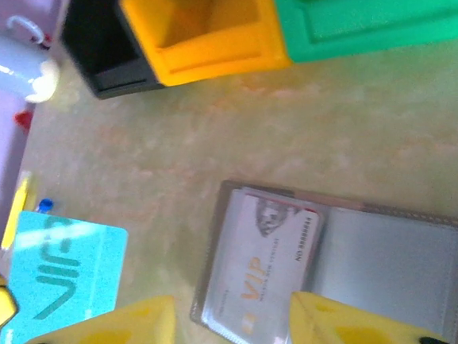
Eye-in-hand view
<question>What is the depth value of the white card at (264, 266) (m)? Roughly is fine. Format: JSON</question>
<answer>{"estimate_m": 0.19}</answer>
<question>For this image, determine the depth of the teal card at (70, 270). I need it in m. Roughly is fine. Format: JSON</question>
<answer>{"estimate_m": 0.16}</answer>
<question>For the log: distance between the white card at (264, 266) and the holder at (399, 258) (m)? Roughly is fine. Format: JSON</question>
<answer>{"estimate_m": 0.07}</answer>
